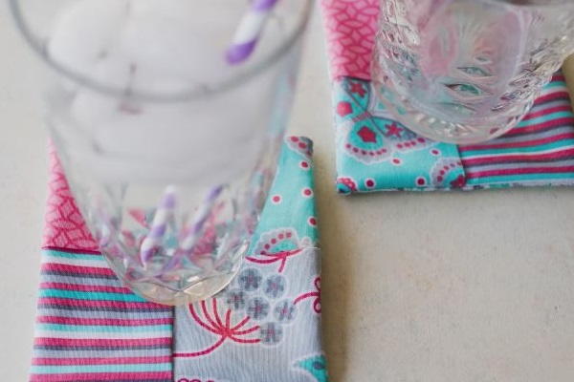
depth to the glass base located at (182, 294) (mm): 450
